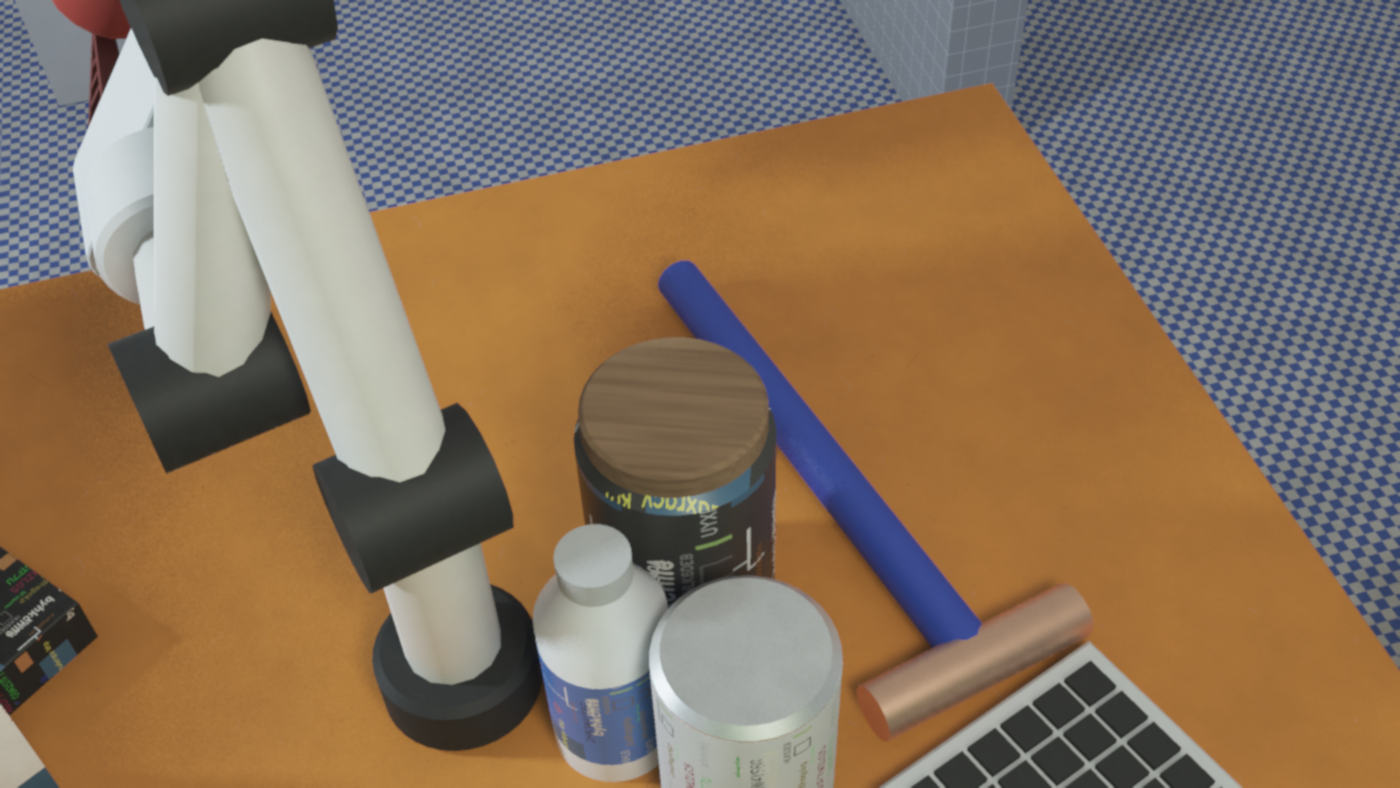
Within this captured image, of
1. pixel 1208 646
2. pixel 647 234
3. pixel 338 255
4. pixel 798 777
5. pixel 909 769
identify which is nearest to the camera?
pixel 338 255

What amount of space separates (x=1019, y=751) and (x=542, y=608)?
0.216 metres

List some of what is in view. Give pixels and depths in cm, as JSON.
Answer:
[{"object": "bottle", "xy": [600, 654], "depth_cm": 60.3}, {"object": "can", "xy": [746, 687], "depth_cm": 57.6}]

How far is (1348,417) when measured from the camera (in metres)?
1.777

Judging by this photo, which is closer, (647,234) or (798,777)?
(798,777)

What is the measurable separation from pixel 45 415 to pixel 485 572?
324 millimetres

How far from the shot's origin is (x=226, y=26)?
0.500 meters

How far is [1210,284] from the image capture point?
1929 millimetres

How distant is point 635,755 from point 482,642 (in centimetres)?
8.1

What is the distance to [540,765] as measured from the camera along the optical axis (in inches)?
26.73

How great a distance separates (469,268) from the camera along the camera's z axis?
2.931 ft

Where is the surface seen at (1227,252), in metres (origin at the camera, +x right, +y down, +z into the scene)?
(0.673, -0.181, 1.966)

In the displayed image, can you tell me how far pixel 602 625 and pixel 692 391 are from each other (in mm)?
104

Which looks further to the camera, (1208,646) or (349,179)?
(1208,646)

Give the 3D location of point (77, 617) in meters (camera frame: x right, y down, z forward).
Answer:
(-0.288, 0.103, 0.712)

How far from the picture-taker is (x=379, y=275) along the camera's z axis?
1.828ft

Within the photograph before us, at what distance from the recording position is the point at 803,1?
2.364 m

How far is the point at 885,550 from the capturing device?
2.369 feet
